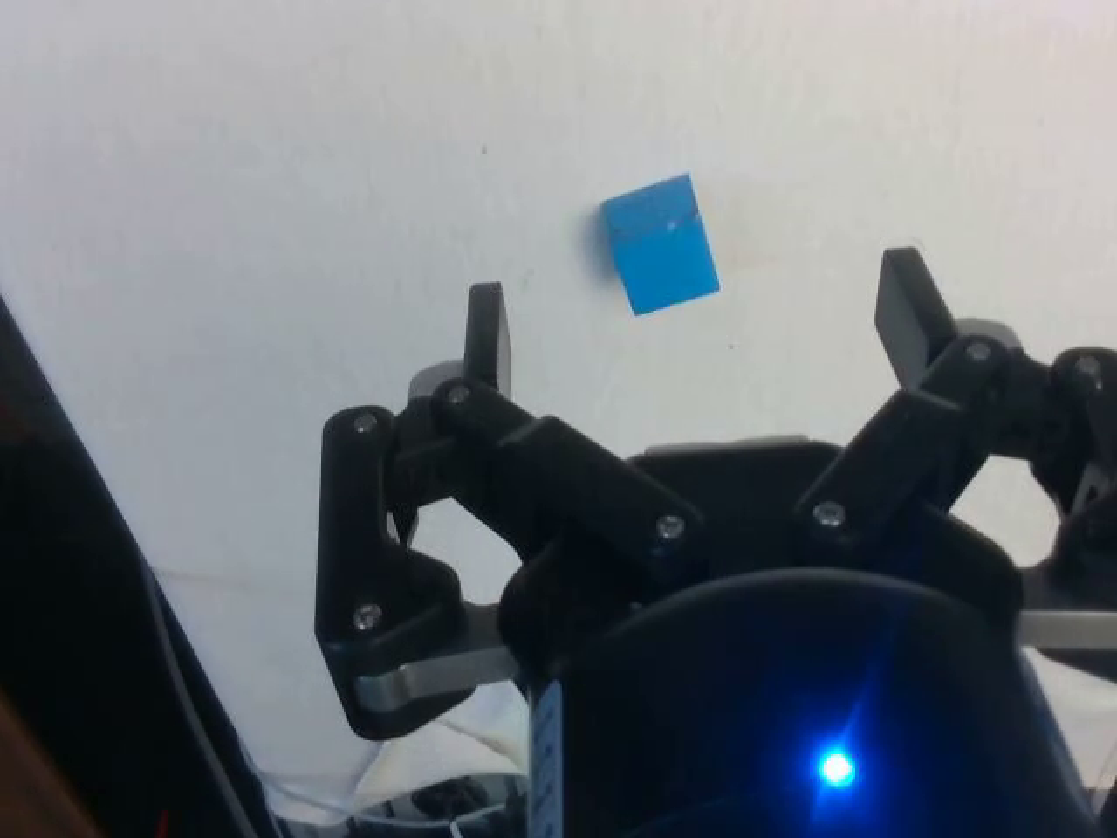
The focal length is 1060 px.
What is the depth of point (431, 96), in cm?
55.3
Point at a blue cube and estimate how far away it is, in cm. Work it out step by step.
Location: (660, 243)
Edge pixels: (643, 189), (675, 302)
Span in the image = √((675 - 643)² + (302 - 189)²) = 117 px
Real span ≈ 6.5 cm
Distance from the camera = focal length × real span / span in the image = 1060 × 6.5 / 117 = 58.9 cm
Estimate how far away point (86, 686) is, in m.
0.954
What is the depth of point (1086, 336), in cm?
67.8
